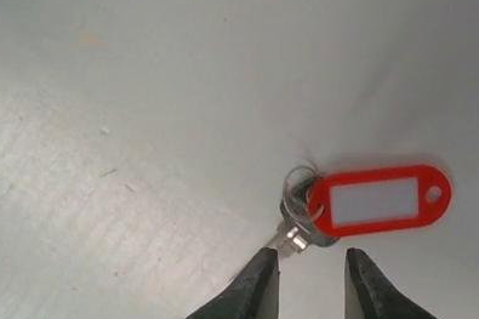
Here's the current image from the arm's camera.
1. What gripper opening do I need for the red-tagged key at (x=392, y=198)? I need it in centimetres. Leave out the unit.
2.1
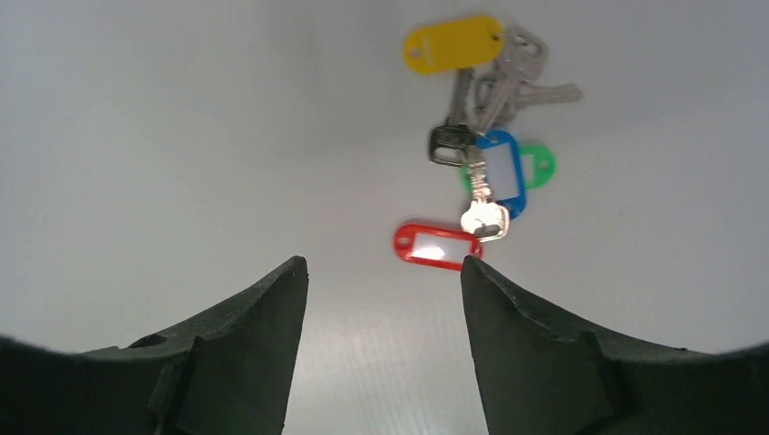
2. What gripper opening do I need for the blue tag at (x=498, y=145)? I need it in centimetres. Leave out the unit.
1.9
